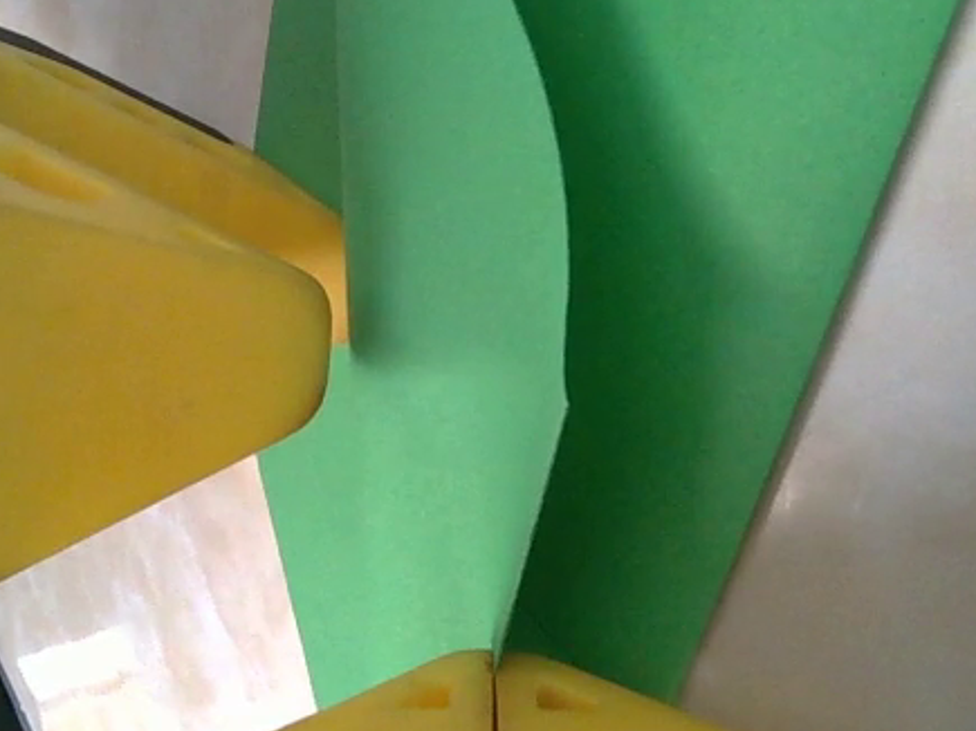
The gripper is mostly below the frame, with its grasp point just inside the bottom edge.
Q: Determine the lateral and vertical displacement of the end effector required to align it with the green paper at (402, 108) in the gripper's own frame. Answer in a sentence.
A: In its own frame, the gripper should go toward the green paper at (402, 108) by 0.01 m to the left and 0.05 m up.
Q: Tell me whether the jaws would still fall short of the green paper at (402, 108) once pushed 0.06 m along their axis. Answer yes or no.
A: No
